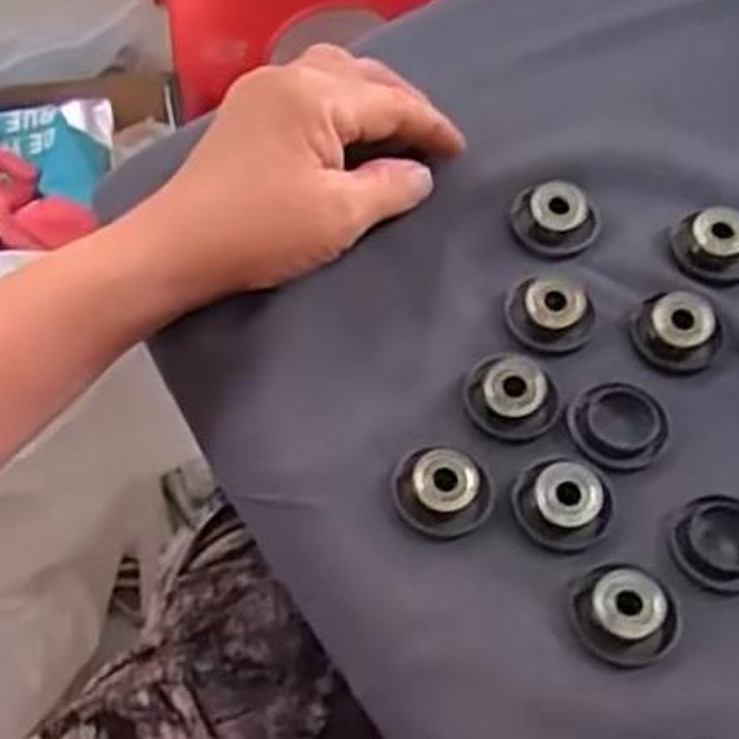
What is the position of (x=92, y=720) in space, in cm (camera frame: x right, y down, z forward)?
(-11.0, 13.9, 42.8)

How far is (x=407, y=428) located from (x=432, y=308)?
0.181ft

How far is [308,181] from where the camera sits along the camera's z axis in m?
0.387

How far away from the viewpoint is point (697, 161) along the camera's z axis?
1.541ft

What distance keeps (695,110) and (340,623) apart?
27.4 centimetres

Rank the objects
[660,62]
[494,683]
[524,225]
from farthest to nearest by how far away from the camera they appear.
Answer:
[660,62] > [524,225] > [494,683]

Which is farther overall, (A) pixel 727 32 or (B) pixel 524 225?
(A) pixel 727 32

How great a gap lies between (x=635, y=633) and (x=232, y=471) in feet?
0.471

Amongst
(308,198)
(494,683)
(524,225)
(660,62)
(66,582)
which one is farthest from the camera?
(66,582)

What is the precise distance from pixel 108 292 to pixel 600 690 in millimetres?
204

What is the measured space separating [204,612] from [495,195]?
0.205m

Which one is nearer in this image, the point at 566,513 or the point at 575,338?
the point at 566,513

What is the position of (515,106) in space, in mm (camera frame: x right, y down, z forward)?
(62, -113, 482)

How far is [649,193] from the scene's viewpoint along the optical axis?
0.461 meters

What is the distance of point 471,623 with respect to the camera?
1.174 ft

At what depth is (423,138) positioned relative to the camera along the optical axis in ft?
1.432

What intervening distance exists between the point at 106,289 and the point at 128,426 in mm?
235

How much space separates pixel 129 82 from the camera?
104.8 cm

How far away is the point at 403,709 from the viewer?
0.350 meters

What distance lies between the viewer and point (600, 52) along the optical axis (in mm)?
508

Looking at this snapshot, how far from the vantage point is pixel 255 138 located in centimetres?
39.0

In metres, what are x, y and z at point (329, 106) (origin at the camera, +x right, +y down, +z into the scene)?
(-0.015, -0.094, 0.393)
